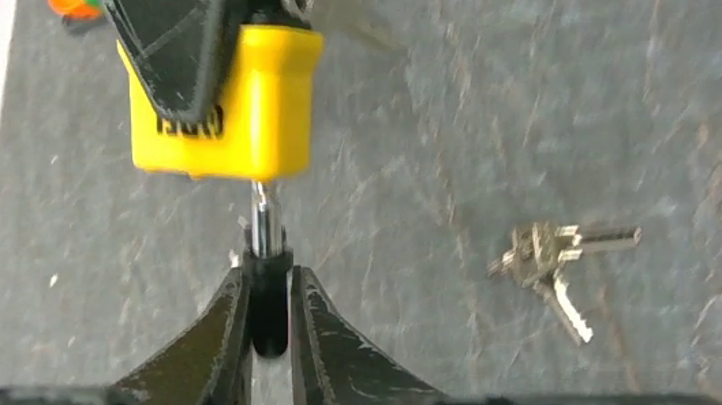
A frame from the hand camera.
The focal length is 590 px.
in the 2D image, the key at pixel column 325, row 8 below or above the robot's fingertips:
above
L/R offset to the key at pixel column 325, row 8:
14 mm right
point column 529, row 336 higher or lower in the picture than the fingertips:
lower
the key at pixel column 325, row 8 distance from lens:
154 mm
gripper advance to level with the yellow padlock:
13 mm
